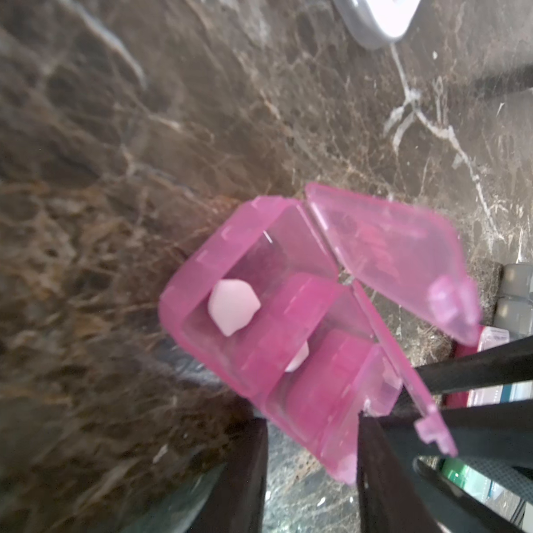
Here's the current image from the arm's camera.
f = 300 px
Approaching the translucent pink weekday pillbox at pixel (348, 378) to sweep it over to the marble at pixel (129, 115): come at it from the left or right, in camera terms?

right

If the translucent pink weekday pillbox at pixel (348, 378) and the marble at pixel (129, 115) were slid sideways until both sat on one line of sight from the camera, which would block the view of the other, the marble at pixel (129, 115) or the translucent pink weekday pillbox at pixel (348, 378)?

the marble

After rotating this photo by 180 degrees, is the marble at pixel (129, 115) to the right or left of the translucent pink weekday pillbox at pixel (348, 378)?

right

If two balls were rolled at equal speed straight from the camera, one to the marble at pixel (129, 115) and one to the translucent pink weekday pillbox at pixel (348, 378), which object would be hit later, the translucent pink weekday pillbox at pixel (348, 378) or the marble at pixel (129, 115)?

the translucent pink weekday pillbox

